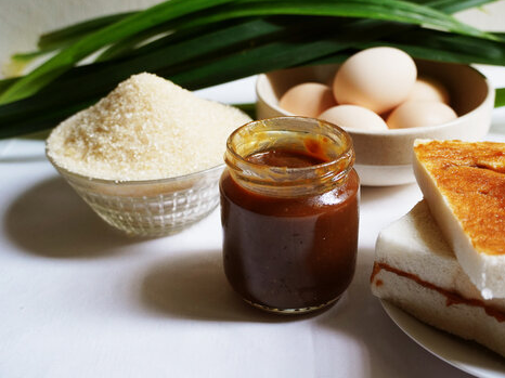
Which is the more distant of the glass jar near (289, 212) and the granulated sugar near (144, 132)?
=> The granulated sugar is the more distant one.
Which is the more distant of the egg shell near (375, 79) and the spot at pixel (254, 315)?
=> The egg shell near (375, 79) is the more distant one.
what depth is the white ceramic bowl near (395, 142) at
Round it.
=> Depth: 53 cm.
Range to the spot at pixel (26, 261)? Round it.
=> About 52 cm from the camera.
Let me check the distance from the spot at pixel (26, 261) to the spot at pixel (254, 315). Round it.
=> approx 14 cm
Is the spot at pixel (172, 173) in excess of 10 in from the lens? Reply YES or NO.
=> YES
